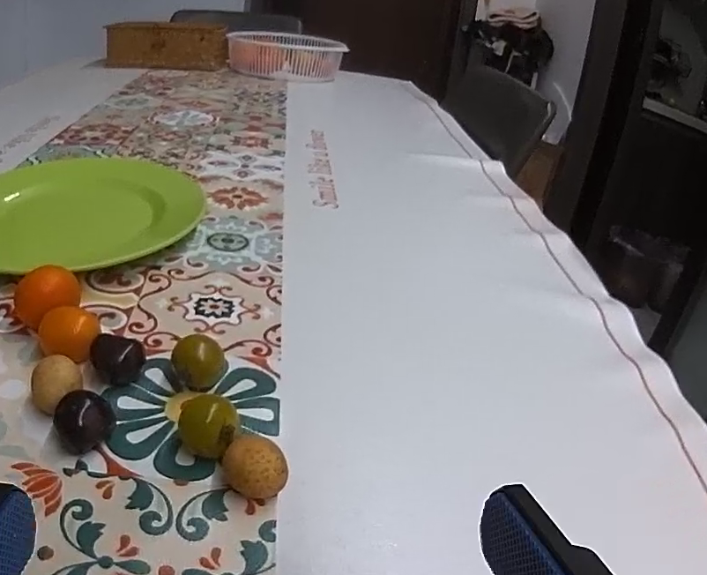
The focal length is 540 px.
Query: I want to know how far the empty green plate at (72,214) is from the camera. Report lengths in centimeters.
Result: 39.7
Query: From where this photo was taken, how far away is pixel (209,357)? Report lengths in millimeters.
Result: 260
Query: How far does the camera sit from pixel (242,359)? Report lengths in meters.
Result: 0.295
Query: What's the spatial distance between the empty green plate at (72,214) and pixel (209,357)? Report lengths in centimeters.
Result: 22.8
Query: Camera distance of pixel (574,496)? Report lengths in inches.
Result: 9.9
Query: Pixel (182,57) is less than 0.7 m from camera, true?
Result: no
